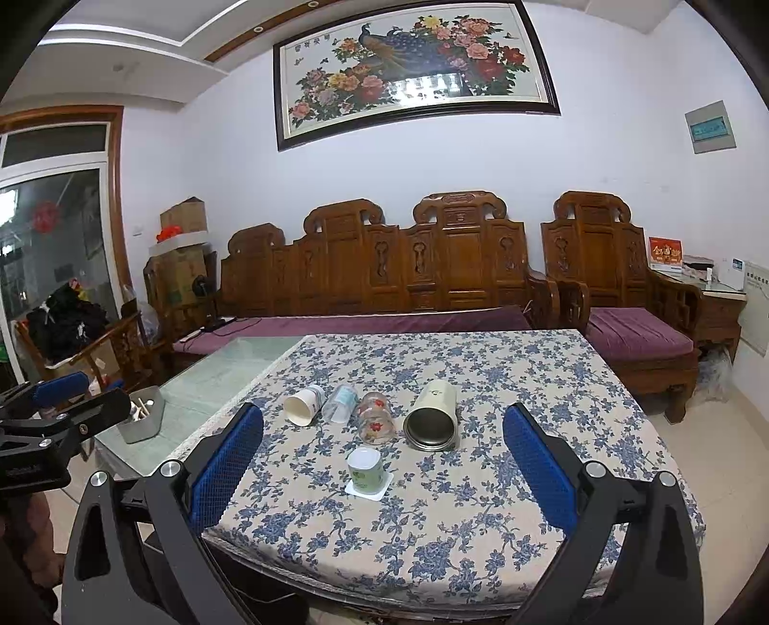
1. Identify the one closer to the camera: the white paper cup at (303,404) or the white coaster.
[a] the white coaster [b] the white paper cup
a
2. How far should the jaws open to grab the white paper cup at (303,404)?
[a] 0.061 m [b] 0.029 m
a
